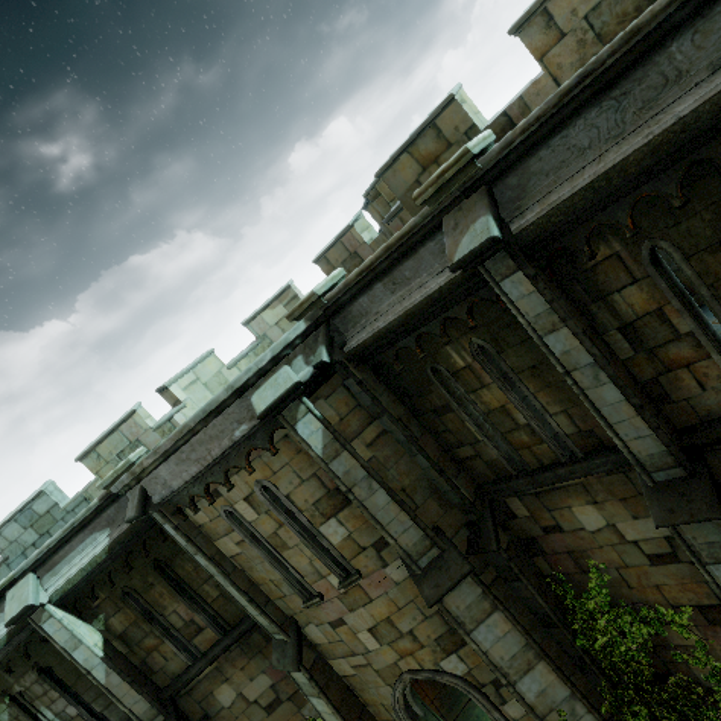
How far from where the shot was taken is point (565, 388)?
7060 millimetres

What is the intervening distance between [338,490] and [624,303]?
5.59 m

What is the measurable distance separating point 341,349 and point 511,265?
348cm

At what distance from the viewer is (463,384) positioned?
7961 mm

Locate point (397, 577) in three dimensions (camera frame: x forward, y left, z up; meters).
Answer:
(9.17, -0.70, -4.01)

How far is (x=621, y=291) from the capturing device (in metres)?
5.88

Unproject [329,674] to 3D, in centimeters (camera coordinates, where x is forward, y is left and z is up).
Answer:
(1040, 64, -653)

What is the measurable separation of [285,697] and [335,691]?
8.64ft

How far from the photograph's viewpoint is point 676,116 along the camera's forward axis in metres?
4.44

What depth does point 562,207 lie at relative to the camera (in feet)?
17.6

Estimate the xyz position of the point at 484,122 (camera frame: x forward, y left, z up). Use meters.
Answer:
(9.19, -2.40, 4.61)

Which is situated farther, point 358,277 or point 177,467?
point 177,467

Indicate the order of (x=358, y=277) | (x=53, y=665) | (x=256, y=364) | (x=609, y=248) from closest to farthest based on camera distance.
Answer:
1. (x=609, y=248)
2. (x=358, y=277)
3. (x=256, y=364)
4. (x=53, y=665)

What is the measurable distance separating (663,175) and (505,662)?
812 cm

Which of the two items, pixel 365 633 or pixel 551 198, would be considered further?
pixel 365 633

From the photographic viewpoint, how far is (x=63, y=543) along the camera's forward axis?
11366 mm

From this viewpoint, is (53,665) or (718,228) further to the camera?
(53,665)

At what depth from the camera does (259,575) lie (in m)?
10.0

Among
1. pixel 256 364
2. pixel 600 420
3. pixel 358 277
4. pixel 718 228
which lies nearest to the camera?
pixel 718 228

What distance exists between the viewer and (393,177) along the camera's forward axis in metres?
10.3

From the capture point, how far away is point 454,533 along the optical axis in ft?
29.9

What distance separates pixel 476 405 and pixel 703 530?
135 inches

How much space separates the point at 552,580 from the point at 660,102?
8.17m
